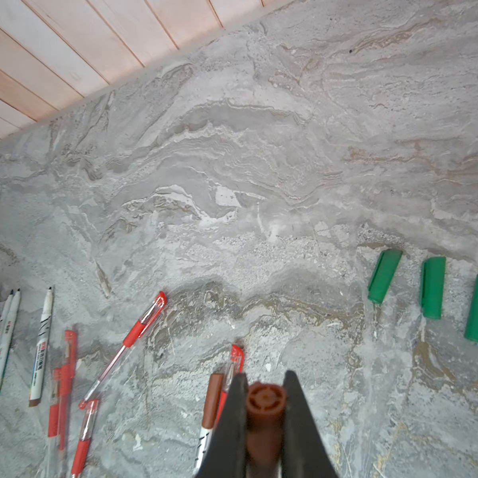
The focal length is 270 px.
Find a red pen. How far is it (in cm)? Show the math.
Location: (151, 314)
Opposite edges: (79, 406), (165, 295)
Span in pixels = √((165 - 79)² + (406 - 295)²) = 140 px
Physical span ≈ 15.7 cm
Depth = focal length · physical span / span in pixels = 270 · 15.7 / 140 = 30.3 cm
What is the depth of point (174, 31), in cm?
38.7
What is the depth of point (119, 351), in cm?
29.2
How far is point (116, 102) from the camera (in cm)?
42.1
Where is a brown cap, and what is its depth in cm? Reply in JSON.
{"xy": [215, 381], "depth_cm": 24.0}
